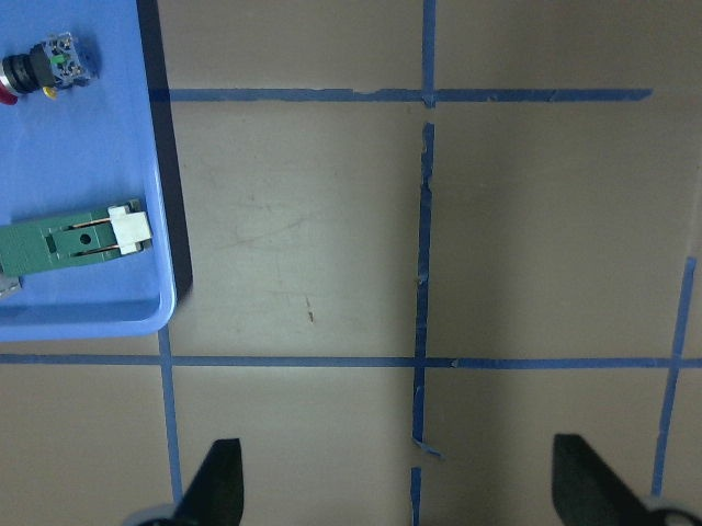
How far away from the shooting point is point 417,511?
0.522 metres

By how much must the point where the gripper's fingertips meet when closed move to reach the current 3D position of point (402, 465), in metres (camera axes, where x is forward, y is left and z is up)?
(0.349, -0.036, -0.143)

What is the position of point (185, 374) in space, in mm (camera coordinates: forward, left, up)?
(488, 161, -105)

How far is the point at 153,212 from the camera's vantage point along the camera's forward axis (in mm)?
421

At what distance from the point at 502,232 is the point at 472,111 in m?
0.109

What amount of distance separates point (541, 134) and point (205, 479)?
1.312 ft

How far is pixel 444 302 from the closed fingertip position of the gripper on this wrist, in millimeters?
317

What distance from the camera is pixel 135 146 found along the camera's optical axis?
1.429 feet

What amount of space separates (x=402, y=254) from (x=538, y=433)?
0.743 ft

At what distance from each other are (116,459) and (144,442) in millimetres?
36

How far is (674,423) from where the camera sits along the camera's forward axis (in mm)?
496

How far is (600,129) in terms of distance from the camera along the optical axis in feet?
1.411

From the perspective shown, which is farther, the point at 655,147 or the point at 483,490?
the point at 483,490

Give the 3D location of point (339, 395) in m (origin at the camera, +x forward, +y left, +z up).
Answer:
(0.492, 0.014, -0.126)

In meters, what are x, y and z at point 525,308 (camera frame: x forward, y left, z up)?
(0.469, -0.158, -0.040)

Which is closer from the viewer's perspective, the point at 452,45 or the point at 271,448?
the point at 452,45

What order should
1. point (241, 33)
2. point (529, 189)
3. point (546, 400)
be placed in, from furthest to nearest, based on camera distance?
point (546, 400)
point (529, 189)
point (241, 33)

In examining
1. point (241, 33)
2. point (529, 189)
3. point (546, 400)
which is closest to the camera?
point (241, 33)

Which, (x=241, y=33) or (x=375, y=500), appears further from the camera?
(x=375, y=500)

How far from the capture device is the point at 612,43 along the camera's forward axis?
413mm

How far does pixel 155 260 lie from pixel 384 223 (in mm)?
199

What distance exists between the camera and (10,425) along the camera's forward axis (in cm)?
50.3

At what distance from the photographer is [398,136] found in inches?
17.05

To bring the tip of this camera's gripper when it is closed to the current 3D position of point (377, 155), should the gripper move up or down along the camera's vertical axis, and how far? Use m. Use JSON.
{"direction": "up", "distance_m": 0.152}

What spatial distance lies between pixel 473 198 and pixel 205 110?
0.241 m

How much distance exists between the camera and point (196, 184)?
1.459 ft

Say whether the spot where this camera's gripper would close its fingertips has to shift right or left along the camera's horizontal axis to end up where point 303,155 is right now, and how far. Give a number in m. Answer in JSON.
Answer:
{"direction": "left", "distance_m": 0.056}
